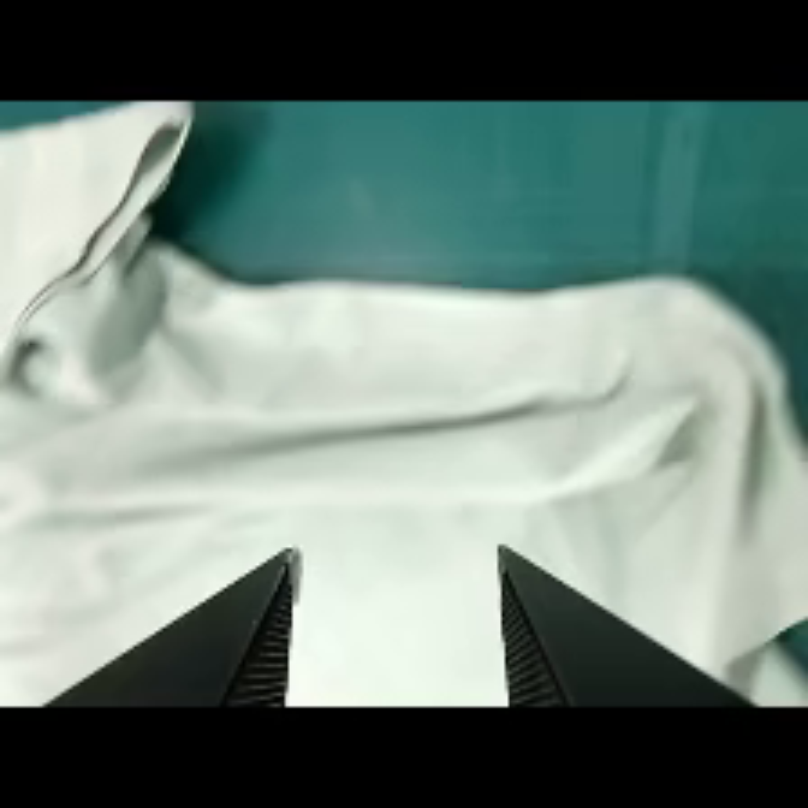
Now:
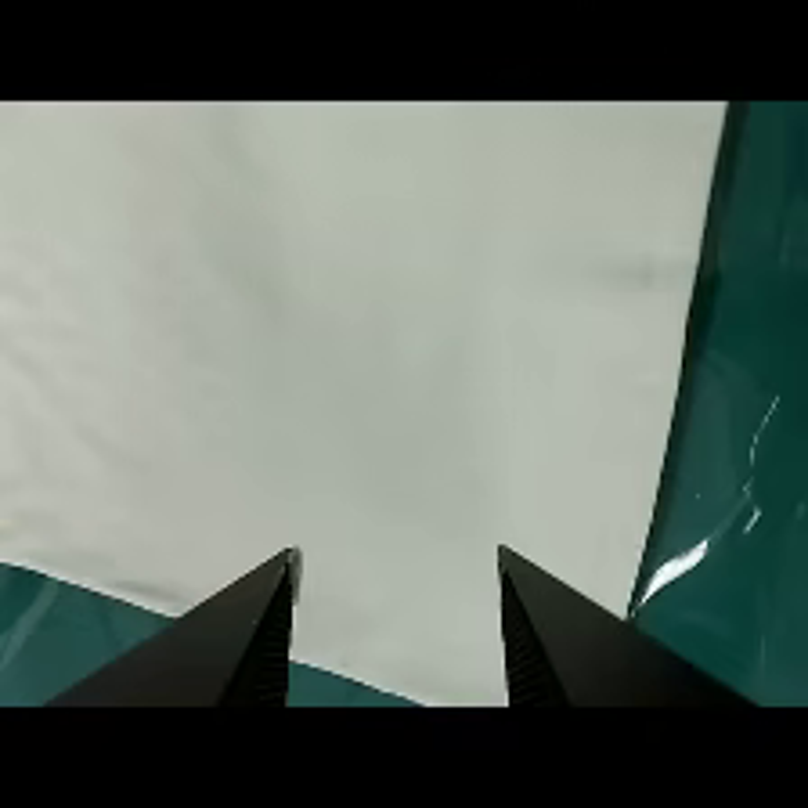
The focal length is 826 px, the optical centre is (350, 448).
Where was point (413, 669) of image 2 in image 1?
out of view
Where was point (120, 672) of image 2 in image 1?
on the gripper
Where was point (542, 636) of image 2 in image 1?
on the gripper
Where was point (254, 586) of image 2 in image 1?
on the gripper
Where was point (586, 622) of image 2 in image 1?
on the gripper
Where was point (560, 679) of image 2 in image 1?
on the gripper
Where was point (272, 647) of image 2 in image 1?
on the gripper
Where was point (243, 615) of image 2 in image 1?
on the gripper
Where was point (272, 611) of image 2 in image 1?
on the gripper
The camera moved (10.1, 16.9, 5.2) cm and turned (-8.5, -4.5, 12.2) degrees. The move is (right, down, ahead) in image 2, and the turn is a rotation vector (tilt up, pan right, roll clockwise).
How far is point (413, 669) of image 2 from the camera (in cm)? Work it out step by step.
In image 1: out of view, so can't triangulate
Estimated depth ≈ 34.3 cm
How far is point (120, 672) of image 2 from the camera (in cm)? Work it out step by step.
In image 1: it moves with the camera, so can't triangulate
Estimated depth ≈ 11.1 cm
